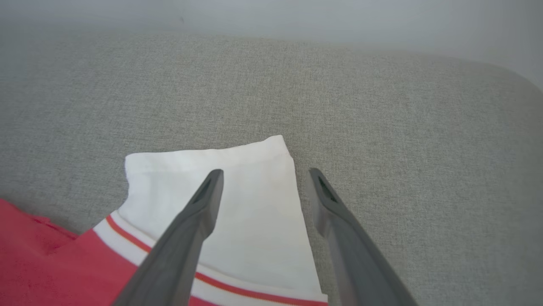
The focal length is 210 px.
farther object (the surface at column 65, row 221 | the surface at column 388, row 71) = surface at column 388, row 71
estimated 3D distance, the surface at column 95, row 236 to the surface at column 388, row 71 (cm) = 29.4
the surface at column 450, row 180 z-depth (cm) = 16.8
